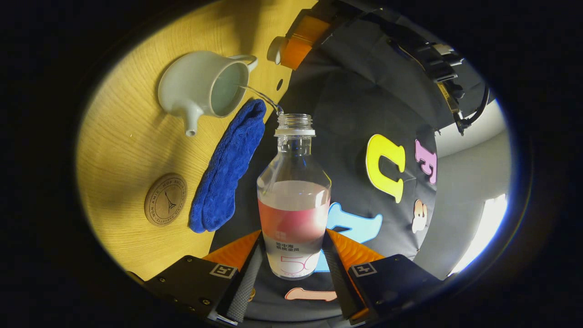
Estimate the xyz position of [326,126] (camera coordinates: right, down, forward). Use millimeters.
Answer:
(151, -207, 607)

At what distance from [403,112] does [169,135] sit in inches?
38.48

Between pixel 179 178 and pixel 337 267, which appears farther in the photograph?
pixel 179 178

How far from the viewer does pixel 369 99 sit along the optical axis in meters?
0.577

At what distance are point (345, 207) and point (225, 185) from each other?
17.10 inches

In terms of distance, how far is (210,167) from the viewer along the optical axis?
248 millimetres

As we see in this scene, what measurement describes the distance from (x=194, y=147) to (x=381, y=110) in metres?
0.797

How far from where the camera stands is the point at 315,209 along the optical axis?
0.095 meters

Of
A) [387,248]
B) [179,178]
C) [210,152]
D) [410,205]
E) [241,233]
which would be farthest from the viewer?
[410,205]

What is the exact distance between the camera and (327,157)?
0.562 metres

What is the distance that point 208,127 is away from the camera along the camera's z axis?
0.669ft

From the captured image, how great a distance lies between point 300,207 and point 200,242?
395 mm

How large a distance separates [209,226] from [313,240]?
268mm

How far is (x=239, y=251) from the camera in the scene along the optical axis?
0.090 meters

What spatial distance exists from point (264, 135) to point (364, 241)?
0.656 metres

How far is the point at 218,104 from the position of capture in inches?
4.65

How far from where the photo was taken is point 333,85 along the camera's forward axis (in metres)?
0.556

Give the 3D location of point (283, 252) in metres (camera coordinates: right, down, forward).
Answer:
(-0.008, 0.079, 0.102)

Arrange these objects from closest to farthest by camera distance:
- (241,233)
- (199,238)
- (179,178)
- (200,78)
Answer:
(200,78) → (179,178) → (199,238) → (241,233)

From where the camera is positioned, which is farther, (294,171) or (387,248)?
(387,248)

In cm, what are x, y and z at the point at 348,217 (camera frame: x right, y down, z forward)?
(21.9, 21.8, 50.6)

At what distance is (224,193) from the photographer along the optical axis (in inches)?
12.41

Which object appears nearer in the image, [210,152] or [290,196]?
[290,196]
